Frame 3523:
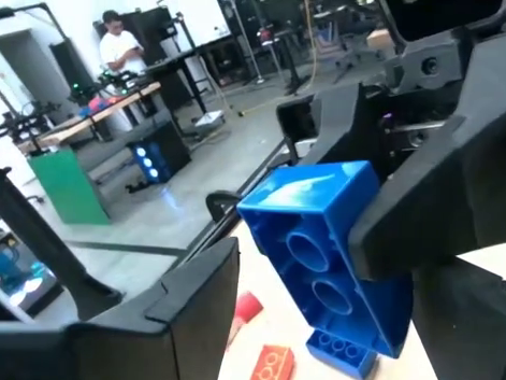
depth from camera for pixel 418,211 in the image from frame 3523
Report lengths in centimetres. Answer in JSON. {"result_cm": 8}
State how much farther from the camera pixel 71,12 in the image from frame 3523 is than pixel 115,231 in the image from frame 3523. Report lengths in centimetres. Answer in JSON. {"result_cm": 113}
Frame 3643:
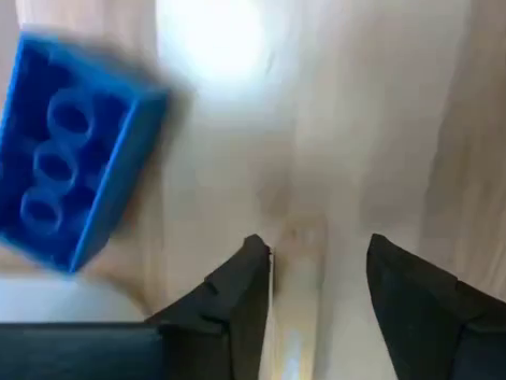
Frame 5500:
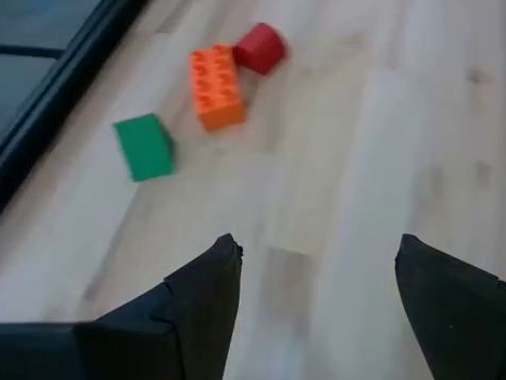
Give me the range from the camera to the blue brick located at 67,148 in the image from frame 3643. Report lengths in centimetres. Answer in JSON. {"result_cm": 10}
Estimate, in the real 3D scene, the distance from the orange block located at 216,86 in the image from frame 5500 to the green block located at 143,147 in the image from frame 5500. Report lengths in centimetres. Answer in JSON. {"result_cm": 6}
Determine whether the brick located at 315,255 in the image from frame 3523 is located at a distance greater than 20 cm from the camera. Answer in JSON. {"result": false}
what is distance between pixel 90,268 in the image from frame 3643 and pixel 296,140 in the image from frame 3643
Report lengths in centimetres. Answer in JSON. {"result_cm": 9}
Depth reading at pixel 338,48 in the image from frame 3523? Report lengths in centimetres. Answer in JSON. {"result_cm": 502}
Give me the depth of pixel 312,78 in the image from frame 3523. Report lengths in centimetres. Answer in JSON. {"result_cm": 515}
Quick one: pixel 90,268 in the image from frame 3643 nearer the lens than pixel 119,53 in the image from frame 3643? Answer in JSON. {"result": false}
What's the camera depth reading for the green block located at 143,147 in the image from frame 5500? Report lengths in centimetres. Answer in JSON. {"result_cm": 24}
